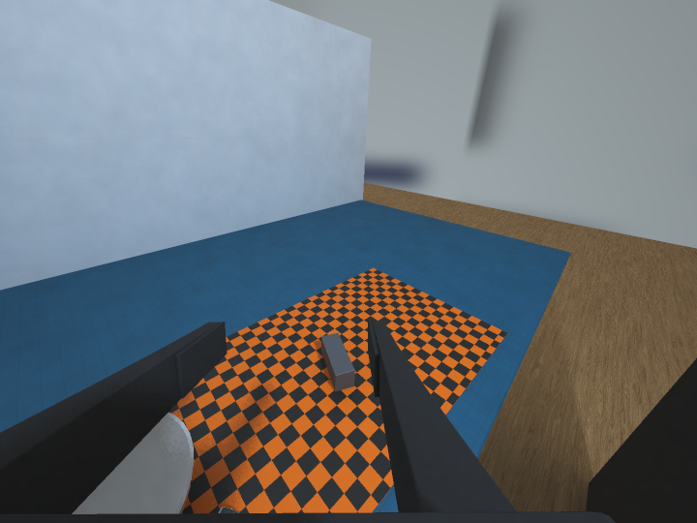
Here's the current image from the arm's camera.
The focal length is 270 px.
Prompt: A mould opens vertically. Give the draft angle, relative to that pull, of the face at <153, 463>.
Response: approx. 52 degrees

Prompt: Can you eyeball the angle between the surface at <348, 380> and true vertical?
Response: approx. 0 degrees

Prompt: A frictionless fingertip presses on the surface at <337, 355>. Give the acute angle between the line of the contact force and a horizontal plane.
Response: approx. 90 degrees

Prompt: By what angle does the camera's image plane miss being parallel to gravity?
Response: approx. 27 degrees

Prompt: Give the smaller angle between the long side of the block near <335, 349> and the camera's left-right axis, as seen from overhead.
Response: approx. 71 degrees

